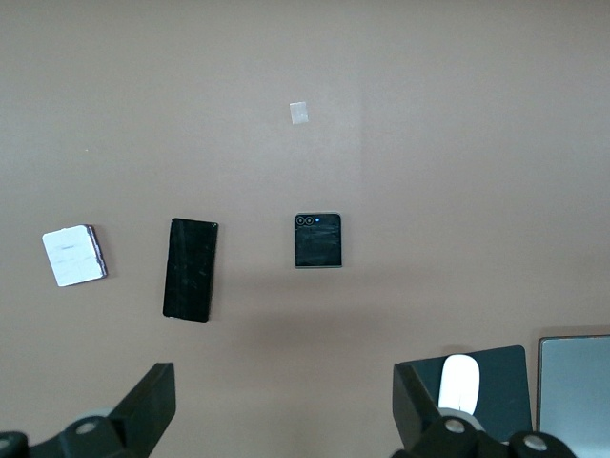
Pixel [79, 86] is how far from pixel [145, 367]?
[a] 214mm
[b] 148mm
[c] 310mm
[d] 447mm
d
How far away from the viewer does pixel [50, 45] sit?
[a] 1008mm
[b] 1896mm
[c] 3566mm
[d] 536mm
d
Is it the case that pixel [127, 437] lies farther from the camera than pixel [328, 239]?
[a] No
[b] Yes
a
